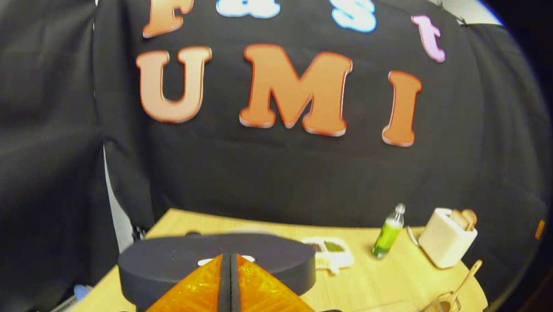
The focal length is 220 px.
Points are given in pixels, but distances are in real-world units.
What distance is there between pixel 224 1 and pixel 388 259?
118.7 centimetres

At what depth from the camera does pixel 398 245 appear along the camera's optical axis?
0.67m

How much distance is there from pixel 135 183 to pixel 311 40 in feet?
3.36

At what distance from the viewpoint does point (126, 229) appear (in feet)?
2.84

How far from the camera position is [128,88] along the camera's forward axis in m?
0.73

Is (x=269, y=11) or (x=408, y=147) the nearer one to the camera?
(x=269, y=11)

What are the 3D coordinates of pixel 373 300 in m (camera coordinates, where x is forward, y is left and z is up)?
(0.395, -0.280, -0.395)

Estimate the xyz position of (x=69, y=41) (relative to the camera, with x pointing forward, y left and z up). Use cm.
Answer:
(45.2, 78.4, 57.2)

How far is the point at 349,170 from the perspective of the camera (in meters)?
0.78

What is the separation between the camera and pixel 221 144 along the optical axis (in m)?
0.76

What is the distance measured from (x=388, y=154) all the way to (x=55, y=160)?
1.23 metres

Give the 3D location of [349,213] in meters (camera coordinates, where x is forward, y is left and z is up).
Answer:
(0.819, -0.307, -0.253)

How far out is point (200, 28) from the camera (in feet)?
2.11

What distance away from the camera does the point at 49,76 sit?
0.40m

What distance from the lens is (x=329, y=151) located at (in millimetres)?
763

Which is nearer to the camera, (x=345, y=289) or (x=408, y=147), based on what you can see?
(x=345, y=289)

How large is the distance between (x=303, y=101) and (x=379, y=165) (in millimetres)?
398

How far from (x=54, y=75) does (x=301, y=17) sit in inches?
37.52

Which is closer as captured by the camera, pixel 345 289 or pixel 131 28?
pixel 345 289

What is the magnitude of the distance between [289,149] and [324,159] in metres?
0.13

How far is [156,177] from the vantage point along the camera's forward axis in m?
0.85
